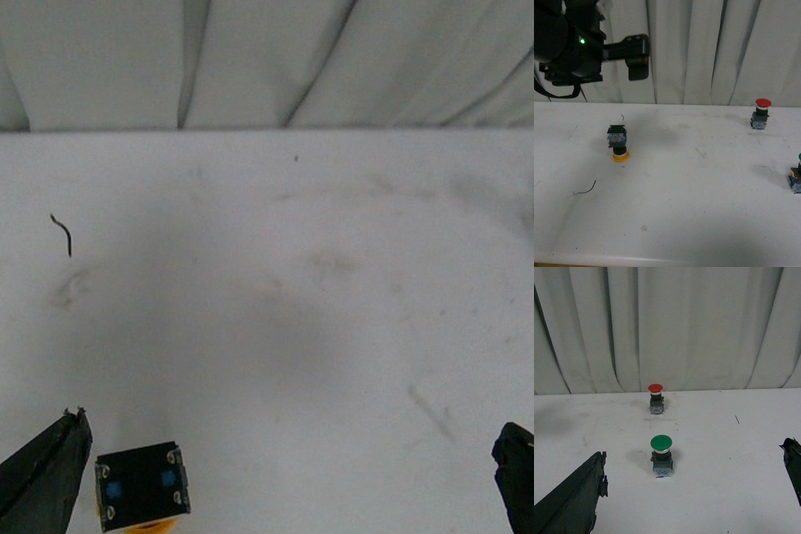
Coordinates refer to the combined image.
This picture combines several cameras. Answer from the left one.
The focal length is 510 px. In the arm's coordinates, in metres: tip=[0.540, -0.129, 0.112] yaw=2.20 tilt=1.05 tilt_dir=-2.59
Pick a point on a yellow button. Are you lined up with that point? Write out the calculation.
Yellow button: at (140, 487)
Spot straight below the gripper: (198, 531)
Offset right in the picture ≈ -0.031 m
Offset up in the picture ≈ 0.007 m
Picture right, in the arm's axes = (cos(yaw), sin(yaw)) = (cos(2.20), sin(2.20)) = (-0.589, 0.808)
Picture up, in the arm's axes = (-sin(yaw), cos(yaw)) = (-0.808, -0.589)
Move = offset right * picture right + offset up * picture up = -0.031 * (-0.589, 0.808) + 0.007 * (-0.808, -0.589) = (0.013, -0.029) m
New position = tip + move = (0.540, -0.129) + (0.013, -0.029) = (0.553, -0.158) m
Distance to move = sqrt(0.013^2 + (-0.029)^2) = 0.032 m
Lined up (within 0.02 m)? 0.032 >= 0.02, so no
